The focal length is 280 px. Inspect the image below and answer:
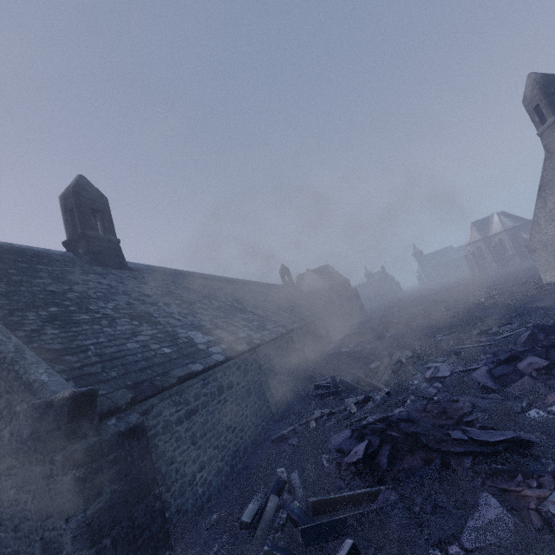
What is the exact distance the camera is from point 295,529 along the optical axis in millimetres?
4027

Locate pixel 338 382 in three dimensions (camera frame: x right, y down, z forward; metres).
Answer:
(2.25, 3.88, 10.23)

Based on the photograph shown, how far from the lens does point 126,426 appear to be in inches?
179

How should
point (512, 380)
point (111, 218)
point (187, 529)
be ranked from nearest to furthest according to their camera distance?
point (187, 529) → point (512, 380) → point (111, 218)

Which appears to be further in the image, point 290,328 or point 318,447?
point 290,328

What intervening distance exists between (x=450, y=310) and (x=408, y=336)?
8.88 m

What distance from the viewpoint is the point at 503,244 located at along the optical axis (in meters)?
59.9

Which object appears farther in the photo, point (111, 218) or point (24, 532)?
point (111, 218)

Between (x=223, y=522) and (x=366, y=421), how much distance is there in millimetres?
3837

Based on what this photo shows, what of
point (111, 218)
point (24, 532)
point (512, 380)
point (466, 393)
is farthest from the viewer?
point (111, 218)

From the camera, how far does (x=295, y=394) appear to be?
13227mm

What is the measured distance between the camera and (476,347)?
10.6 metres

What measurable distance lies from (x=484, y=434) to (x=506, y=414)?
1.51 meters

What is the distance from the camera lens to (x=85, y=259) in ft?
38.8

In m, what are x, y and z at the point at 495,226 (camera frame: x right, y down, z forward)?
(47.79, -11.12, 60.81)

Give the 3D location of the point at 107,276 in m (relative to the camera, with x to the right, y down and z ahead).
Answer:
(-6.81, -0.05, 11.14)

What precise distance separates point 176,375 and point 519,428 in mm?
6661

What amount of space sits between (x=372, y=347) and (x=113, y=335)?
1468 centimetres

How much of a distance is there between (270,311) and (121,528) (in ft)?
47.4

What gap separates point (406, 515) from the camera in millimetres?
3609

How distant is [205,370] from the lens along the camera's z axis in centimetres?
726

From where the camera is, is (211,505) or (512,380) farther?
(512,380)

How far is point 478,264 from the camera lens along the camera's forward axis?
208ft
